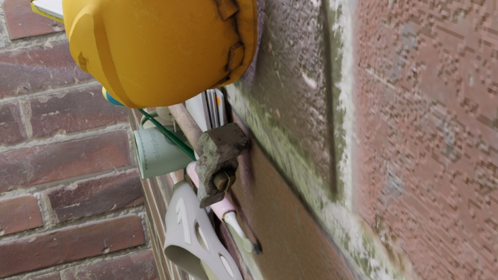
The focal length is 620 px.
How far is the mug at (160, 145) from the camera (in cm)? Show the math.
Edge pixels: (144, 110), (144, 178)
True size ≈ 11.5 cm
Apparent size = 178 - 110 = 68 px
Distance from the camera = focal length × true size / apparent size = 620 × 11.5 / 68 = 104.9 cm
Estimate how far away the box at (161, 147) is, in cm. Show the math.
Edge pixels: (141, 119), (190, 162)
True size ≈ 12.9 cm
Apparent size = √((190 - 141)² + (162 - 119)²) = 65 px
Distance from the camera = focal length × true size / apparent size = 620 × 12.9 / 65 = 123.0 cm
